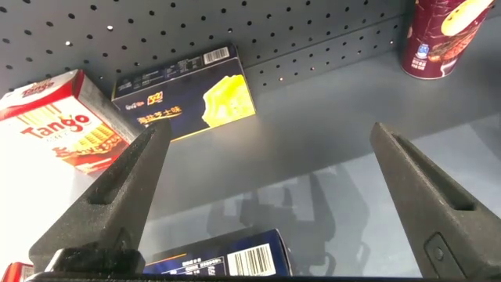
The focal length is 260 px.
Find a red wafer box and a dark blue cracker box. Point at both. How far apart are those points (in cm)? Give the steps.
Red wafer box: pixel (59, 117), depth: about 28.5 cm
Dark blue cracker box: pixel (192, 91), depth: about 31.9 cm
Offset in the image plane: about 14.6 cm
Depth offset = 31.9 - 28.5 = 3.4 cm
Total distance = sqrt(offset in the image plane^2 + depth offset^2) = sqrt(14.6^2 + 3.4^2) = 15.0 cm
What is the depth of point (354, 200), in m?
0.283
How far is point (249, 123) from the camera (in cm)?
37.4
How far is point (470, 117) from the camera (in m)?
0.307
